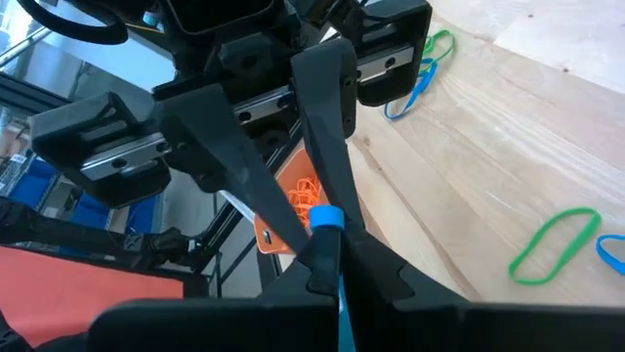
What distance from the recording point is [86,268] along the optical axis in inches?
80.71

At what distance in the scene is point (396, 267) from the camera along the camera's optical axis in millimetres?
71

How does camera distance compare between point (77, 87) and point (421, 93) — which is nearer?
point (421, 93)

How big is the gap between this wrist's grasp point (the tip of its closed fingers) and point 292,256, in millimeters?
402

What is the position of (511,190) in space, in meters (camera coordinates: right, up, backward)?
(0.177, -0.011, -0.280)

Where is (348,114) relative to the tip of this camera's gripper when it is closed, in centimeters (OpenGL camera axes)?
(0.7, 5.1, -5.2)

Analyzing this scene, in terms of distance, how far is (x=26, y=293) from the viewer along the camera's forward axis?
166.1cm

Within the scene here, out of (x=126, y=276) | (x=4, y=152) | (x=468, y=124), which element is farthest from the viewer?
(x=4, y=152)

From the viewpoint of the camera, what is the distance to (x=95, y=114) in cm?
12.5

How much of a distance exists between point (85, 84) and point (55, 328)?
3.703 m

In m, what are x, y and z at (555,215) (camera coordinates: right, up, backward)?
(0.192, -0.030, -0.248)

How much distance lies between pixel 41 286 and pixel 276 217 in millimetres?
2299

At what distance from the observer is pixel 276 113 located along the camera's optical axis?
164 millimetres

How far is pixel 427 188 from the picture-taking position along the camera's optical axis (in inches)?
13.78

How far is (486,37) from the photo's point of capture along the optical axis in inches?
14.07

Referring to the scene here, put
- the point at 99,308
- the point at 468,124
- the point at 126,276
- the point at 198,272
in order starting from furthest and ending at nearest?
the point at 126,276, the point at 99,308, the point at 198,272, the point at 468,124

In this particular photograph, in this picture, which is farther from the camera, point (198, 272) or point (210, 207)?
point (210, 207)

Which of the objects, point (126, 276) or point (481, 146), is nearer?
point (481, 146)

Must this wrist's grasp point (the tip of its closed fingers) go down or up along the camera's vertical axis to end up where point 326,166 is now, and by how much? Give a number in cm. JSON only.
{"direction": "up", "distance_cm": 2.3}

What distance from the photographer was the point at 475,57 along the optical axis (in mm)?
360

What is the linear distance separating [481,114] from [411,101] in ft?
0.339

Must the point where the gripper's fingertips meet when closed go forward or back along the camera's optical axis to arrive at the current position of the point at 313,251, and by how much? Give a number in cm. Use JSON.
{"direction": "back", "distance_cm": 3.0}

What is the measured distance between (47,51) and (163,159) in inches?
209.20

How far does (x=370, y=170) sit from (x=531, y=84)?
201mm

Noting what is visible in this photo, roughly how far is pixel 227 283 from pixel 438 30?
2.427m

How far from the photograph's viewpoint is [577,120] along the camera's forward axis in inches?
10.19

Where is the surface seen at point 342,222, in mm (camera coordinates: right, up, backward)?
(9, -14, -101)
